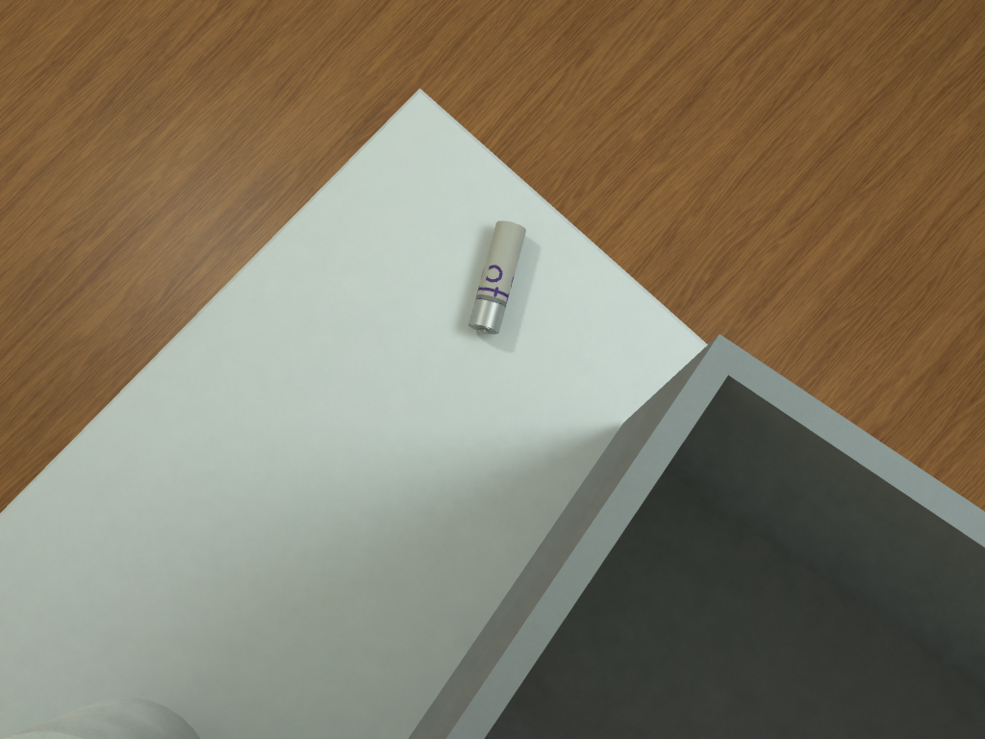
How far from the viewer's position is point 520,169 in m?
1.182

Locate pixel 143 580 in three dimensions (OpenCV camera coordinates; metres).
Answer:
(-0.154, 0.094, 0.497)

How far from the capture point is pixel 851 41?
1203mm

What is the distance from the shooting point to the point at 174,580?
0.497 m

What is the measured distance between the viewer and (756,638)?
0.490 metres

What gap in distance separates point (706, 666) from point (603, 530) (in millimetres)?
233

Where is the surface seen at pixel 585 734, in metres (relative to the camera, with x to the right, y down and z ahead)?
(0.040, 0.157, 0.484)

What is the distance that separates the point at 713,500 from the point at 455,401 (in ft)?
0.402

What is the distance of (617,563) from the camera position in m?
0.495

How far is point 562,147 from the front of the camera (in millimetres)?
1186

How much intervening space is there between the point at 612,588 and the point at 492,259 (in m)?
0.156

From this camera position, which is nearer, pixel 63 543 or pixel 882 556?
pixel 882 556

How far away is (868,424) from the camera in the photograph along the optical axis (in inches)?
44.90

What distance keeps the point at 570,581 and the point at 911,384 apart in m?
0.958

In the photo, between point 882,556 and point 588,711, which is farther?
point 588,711

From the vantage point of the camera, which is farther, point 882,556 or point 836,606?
point 836,606

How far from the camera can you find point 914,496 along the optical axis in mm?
284

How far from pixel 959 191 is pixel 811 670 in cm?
83.7

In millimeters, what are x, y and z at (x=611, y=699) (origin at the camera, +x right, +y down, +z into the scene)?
(51, 143, 487)

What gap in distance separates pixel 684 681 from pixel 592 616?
0.048m

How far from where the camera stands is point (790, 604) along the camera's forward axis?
49.3 centimetres
